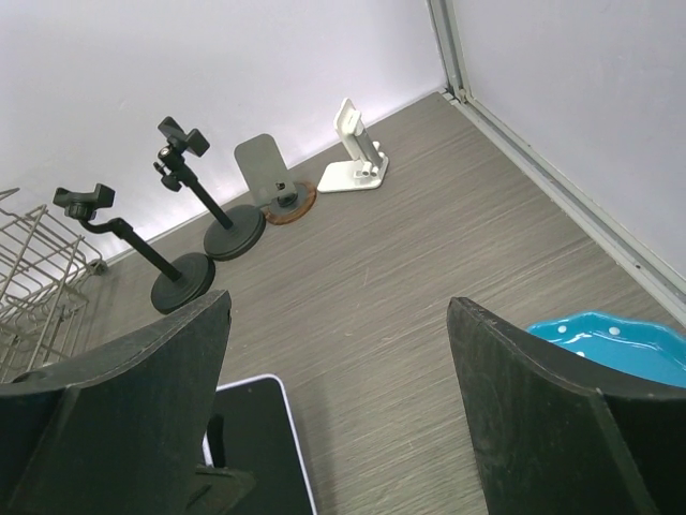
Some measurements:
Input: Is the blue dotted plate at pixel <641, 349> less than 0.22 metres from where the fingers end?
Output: no
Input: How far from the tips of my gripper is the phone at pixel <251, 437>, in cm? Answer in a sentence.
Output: The gap between the jaw tips and the phone at pixel <251, 437> is about 26.6 centimetres.
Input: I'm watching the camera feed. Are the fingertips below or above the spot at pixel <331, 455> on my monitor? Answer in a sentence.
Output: In the shot, the fingertips are above the spot at pixel <331, 455>.
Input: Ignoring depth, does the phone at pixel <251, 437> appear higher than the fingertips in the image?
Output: No.
